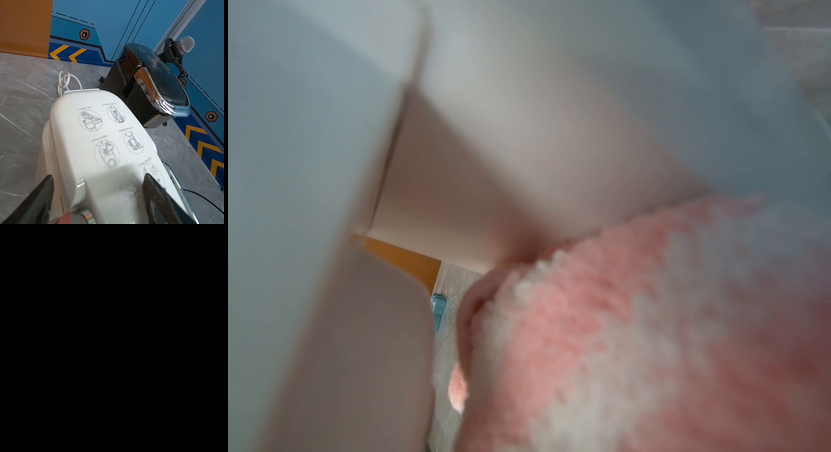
**Compute the displacement from the fingertips to the white coffee machine at pixel (x=98, y=136) in the end-effector frame.**
left: 0.0 cm, then up: 2.0 cm, then forward: 2.6 cm

